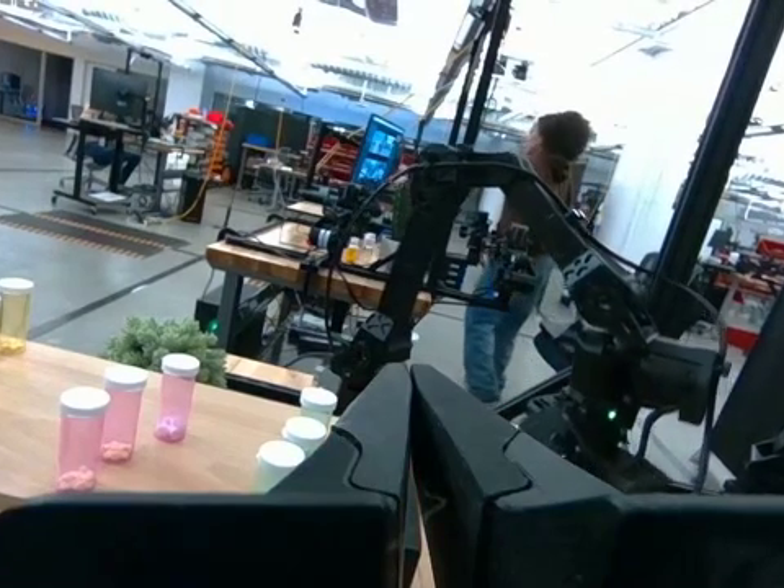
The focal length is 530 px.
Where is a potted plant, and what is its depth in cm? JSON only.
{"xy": [154, 337], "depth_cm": 61.0}
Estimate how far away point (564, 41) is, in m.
4.511
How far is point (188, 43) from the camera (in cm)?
491.5
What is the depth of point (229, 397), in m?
0.477
